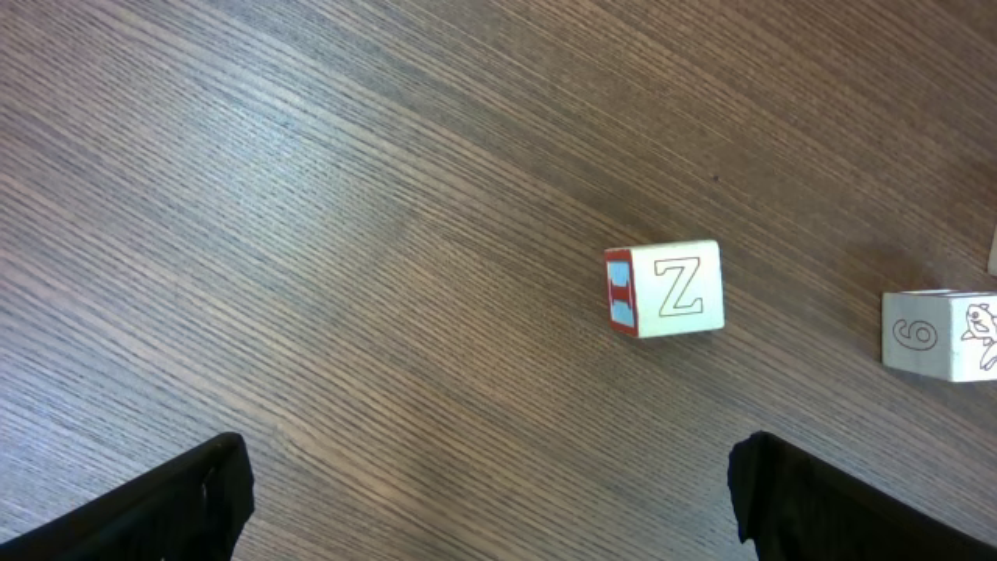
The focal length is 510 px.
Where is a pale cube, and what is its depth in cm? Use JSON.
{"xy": [662, 275], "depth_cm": 16.5}
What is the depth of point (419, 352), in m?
0.189
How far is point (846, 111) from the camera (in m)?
0.202
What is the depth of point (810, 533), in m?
0.075
